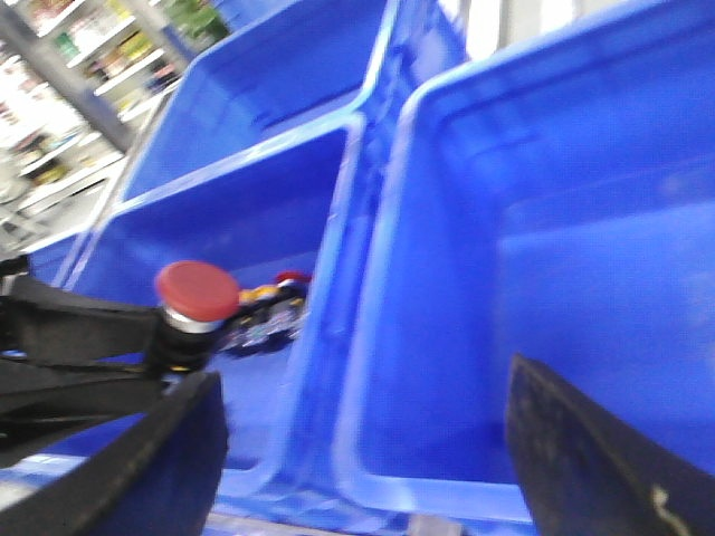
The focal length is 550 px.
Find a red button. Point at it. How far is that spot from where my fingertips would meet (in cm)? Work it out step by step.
Where the fingertips would meet: pixel (368, 406), depth ≈ 11.7 cm
Red button: pixel (197, 289), depth ≈ 24.5 cm
Ahead = object depth - fingertip depth = 24.5 - 11.7 = 12.8 cm
Right of the fingertips ≈ -7.3 cm
Down from the fingertips ≈ -1.7 cm
Distance = √(ahead² + right² + down²) = √(12.8² + (-7.3)² + (-1.7)²) = 14.8 cm
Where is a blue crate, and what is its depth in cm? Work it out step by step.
Location: (321, 58)
Edges: (167, 111), (461, 38)
Apparent size = √((461 - 167)² + (111 - 38)²) = 303 px
Actual size ≈ 44.3 cm
Distance from the camera = focal length × actual size / apparent size = 550 × 44.3 / 303 = 80.4 cm
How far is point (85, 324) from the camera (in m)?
0.269
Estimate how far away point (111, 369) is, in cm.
24.7
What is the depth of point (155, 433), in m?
0.087
